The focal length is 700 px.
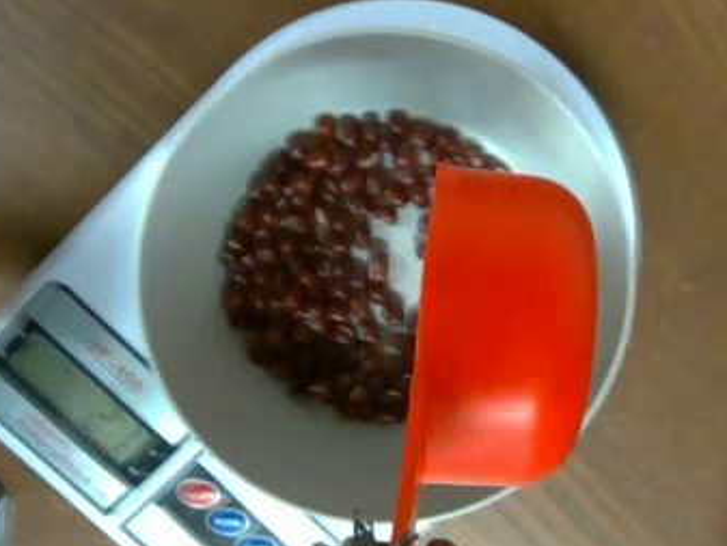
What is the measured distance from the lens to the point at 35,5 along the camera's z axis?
0.813ft

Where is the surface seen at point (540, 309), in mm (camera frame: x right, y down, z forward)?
(28, 6, 107)

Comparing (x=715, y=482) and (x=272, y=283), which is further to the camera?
(x=715, y=482)

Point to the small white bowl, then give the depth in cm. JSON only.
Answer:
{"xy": [374, 76], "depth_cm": 18.7}

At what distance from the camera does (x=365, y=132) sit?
0.671 feet

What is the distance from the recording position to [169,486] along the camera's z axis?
246mm

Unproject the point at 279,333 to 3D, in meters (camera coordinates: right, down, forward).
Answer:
(-0.025, 0.018, 0.210)

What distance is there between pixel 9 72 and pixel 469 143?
0.160 meters

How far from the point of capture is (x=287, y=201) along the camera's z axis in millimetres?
205

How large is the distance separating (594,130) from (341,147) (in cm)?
7.6

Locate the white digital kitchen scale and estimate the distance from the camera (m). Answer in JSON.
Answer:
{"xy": [152, 495], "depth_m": 0.247}

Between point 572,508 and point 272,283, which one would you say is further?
point 572,508

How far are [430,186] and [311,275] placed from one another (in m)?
0.044

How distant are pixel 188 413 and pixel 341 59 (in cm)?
9.5

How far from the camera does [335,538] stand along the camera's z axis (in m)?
0.243

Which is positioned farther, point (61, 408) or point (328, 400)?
point (61, 408)

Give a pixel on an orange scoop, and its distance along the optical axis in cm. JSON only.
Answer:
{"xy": [508, 318], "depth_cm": 10.7}

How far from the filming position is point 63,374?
0.792ft

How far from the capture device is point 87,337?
0.778ft

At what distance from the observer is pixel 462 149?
0.206m
